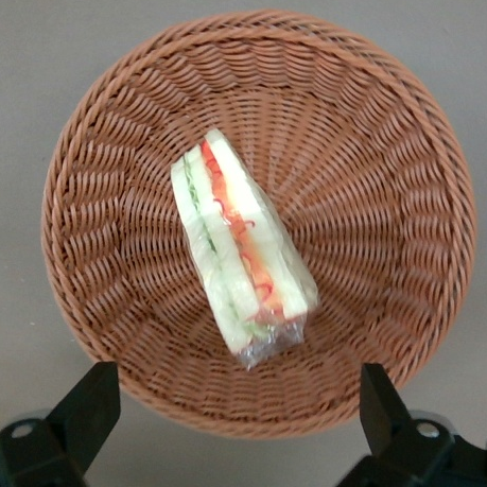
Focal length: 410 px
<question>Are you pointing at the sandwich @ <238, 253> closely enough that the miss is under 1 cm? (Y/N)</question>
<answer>N</answer>
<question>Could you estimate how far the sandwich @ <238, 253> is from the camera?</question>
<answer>around 23.1 cm</answer>
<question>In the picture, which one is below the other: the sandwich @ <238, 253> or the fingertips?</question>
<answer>the fingertips</answer>
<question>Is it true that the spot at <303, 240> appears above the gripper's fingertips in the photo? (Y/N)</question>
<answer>Y</answer>
